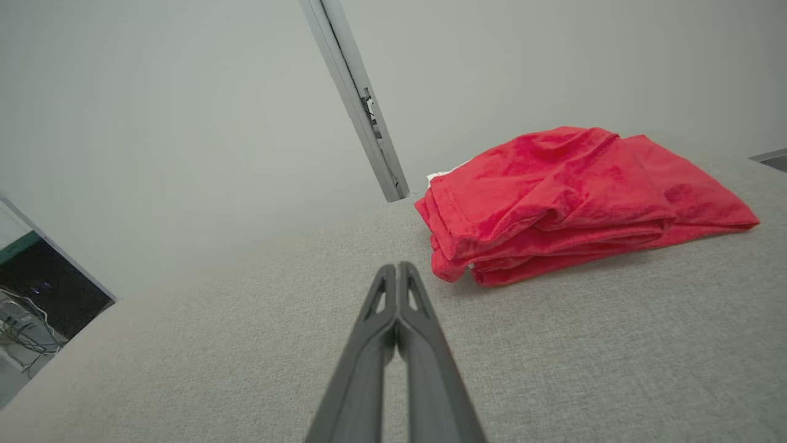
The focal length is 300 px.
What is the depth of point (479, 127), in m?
0.699
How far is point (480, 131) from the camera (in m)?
0.703
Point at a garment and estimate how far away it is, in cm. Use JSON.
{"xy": [571, 197], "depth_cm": 22.2}
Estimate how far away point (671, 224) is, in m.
0.212
